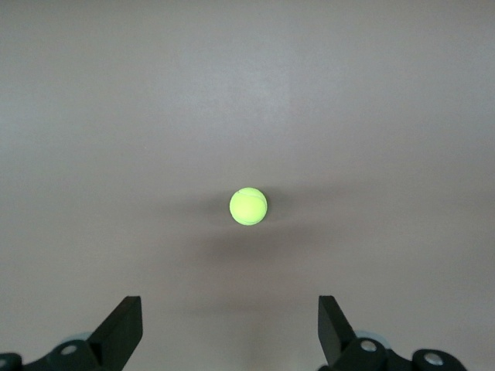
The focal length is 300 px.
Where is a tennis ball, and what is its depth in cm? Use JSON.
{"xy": [248, 206], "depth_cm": 48.0}
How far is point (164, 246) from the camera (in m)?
0.582
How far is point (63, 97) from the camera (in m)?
0.535
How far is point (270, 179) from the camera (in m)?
0.554
